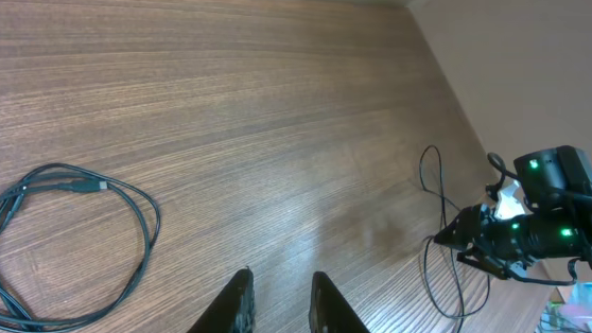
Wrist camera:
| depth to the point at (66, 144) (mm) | 328 |
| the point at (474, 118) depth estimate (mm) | 885 |
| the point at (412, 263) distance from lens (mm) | 570 |
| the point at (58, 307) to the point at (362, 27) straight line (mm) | 704 |
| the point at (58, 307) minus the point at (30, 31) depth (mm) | -60 |
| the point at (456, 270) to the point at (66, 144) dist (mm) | 639 |
